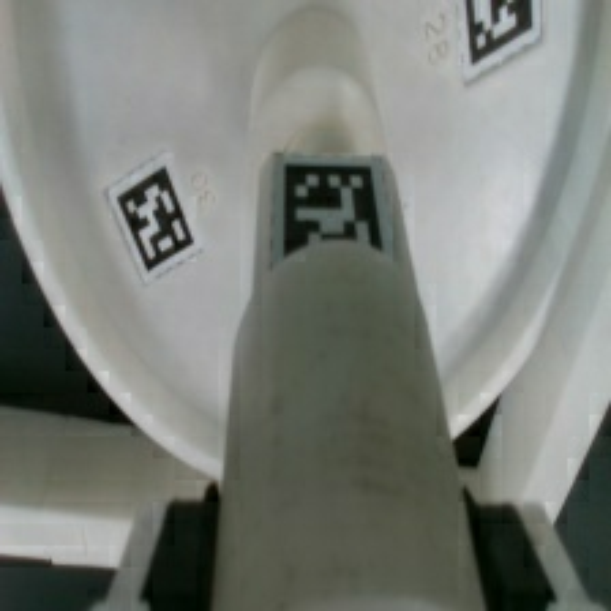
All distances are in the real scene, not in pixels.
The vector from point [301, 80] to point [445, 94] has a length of 5.7cm.
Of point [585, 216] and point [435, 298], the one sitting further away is point [435, 298].
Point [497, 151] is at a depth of 15.6cm.
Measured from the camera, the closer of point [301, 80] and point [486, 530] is point [486, 530].
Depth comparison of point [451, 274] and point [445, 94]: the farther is point [451, 274].
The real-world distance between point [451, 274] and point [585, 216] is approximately 4.7cm.
